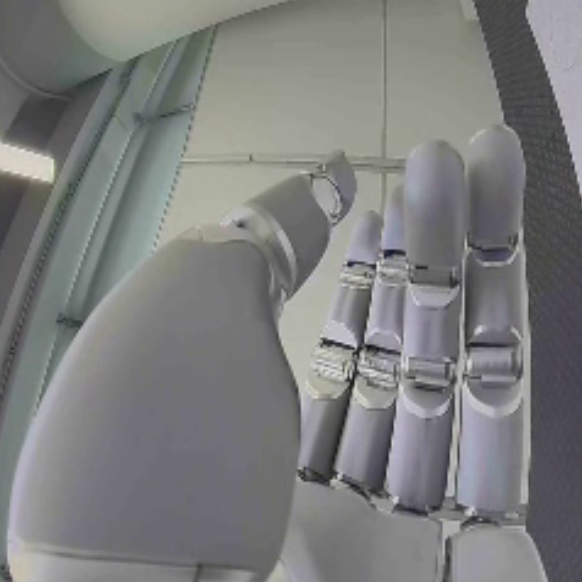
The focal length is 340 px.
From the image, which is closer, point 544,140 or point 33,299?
point 544,140

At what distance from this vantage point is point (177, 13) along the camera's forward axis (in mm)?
1180

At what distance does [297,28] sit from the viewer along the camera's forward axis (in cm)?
136.9

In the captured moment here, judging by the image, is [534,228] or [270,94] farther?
[270,94]

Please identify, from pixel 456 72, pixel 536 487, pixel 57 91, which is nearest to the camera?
pixel 536 487

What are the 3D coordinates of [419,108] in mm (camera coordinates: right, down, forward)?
(481, -537, 1114)

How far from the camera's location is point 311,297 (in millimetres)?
1067

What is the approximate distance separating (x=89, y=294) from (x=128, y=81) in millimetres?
1075

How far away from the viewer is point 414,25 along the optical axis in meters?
1.19

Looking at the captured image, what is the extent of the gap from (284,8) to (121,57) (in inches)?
33.02

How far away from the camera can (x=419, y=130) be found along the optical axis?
1.09 meters

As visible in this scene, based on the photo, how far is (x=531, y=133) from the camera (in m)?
0.29

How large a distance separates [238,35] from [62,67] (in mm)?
955

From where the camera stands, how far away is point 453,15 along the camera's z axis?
3.774 ft

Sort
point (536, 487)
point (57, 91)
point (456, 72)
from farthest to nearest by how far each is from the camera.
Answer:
point (57, 91), point (456, 72), point (536, 487)

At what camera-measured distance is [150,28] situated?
1.23 m

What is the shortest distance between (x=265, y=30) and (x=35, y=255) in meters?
1.51

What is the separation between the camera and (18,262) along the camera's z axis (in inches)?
54.41

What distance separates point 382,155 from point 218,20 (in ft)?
2.75

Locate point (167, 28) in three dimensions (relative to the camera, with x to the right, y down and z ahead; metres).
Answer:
(-0.539, -0.946, 1.243)

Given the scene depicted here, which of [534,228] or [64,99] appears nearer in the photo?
[534,228]

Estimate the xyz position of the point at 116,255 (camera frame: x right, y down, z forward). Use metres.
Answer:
(-0.985, -0.162, 1.706)

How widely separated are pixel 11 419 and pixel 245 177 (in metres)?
1.70
